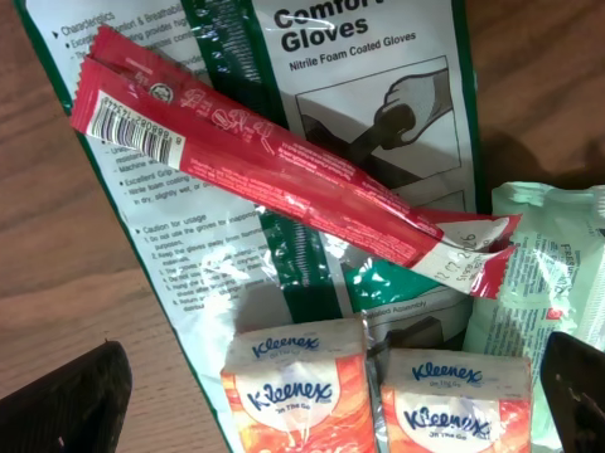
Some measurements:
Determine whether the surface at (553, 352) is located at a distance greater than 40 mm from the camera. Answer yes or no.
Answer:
Yes
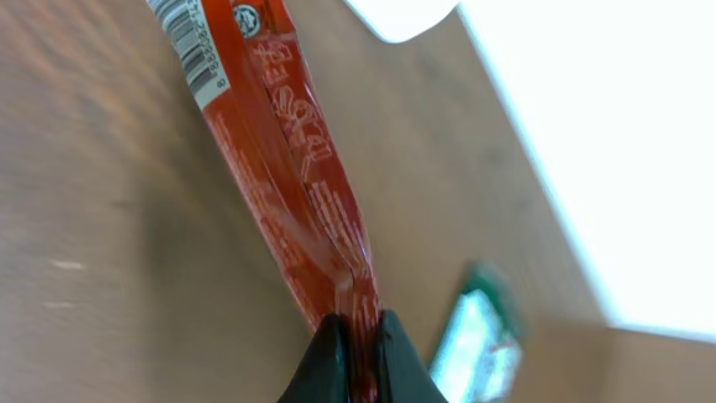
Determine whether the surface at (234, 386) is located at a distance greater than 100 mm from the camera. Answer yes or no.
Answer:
Yes
